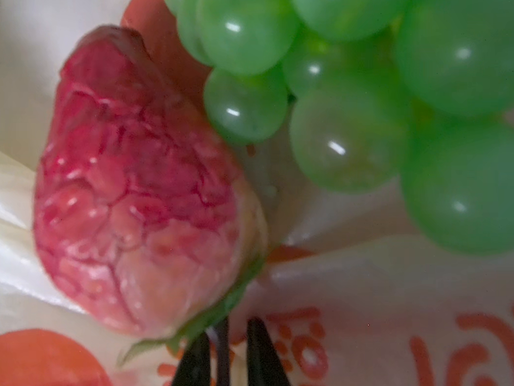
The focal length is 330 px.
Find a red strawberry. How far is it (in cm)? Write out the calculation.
Pixel: (137, 196)
Edge pixels: (54, 107), (212, 305)
Size in the image = √((212 - 54)² + (305 - 107)²) = 253 px
Real size ≈ 5.1 cm
Depth = focal length × real size / size in the image = 330 × 5.1 / 253 = 6.7 cm
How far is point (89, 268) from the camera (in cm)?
6.2
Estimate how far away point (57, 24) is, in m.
0.112
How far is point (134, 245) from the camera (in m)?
0.061
